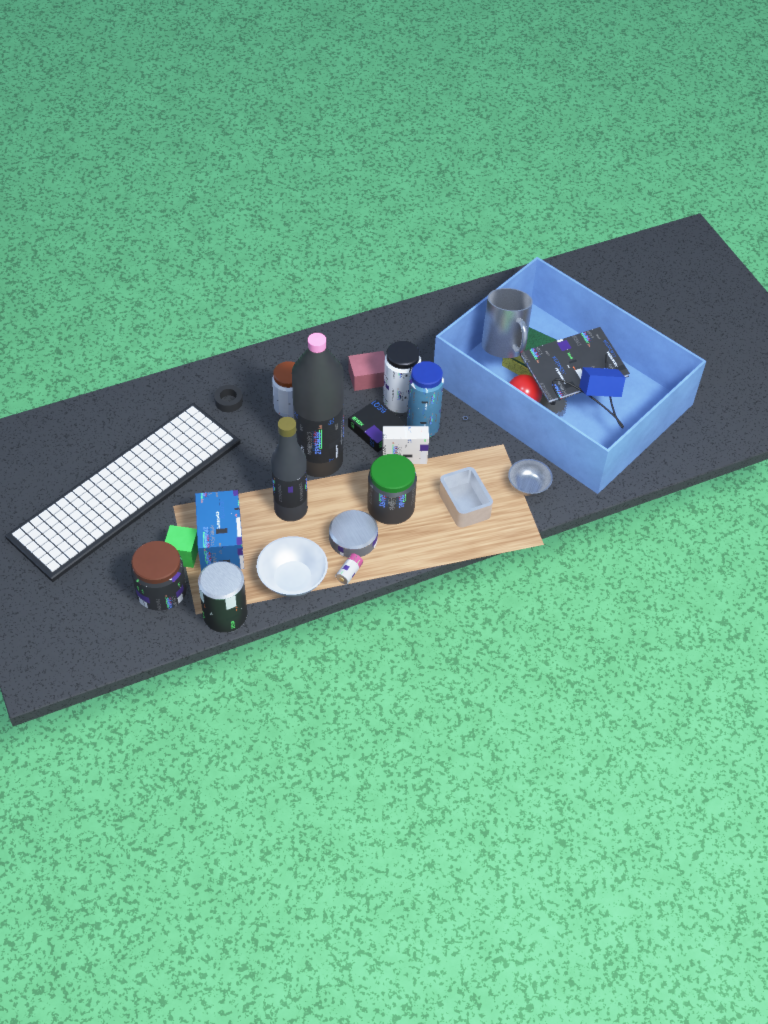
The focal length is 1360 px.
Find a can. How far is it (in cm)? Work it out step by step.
Pixel: (223, 596)
Opposite edges: (218, 562), (228, 632)
Size in pixels = √((228 - 218)² + (632 - 562)²) = 71 px
Actual size ≈ 12.2 cm
Depth = focal length × actual size / size in pixels = 1360 × 12.2 / 71 = 233.7 cm
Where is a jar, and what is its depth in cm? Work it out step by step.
Pixel: (391, 489)
Opposite edges: (390, 524), (393, 454)
Size in pixels = √((393 - 390)² + (524 - 454)²) = 70 px
Actual size ≈ 12.5 cm
Depth = focal length × actual size / size in pixels = 1360 × 12.5 / 70 = 242.9 cm
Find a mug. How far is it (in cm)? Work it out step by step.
Pixel: (506, 322)
Opposite edges: (502, 357), (511, 288)
Size in pixels = √((511 - 502)² + (357 - 288)²) = 70 px
Actual size ≈ 13.3 cm
Depth = focal length × actual size / size in pixels = 1360 × 13.3 / 70 = 258.4 cm
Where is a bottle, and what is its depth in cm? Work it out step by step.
Pixel: (319, 407)
Opposite edges: (293, 405), (342, 405)
Size in pixels = 342 - 293 = 49 px
Actual size ≈ 8.4 cm
Depth = focal length × actual size / size in pixels = 1360 × 8.4 / 49 = 233.1 cm
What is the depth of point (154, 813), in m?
2.896
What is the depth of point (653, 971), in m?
2.721
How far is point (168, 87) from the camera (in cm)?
440.9
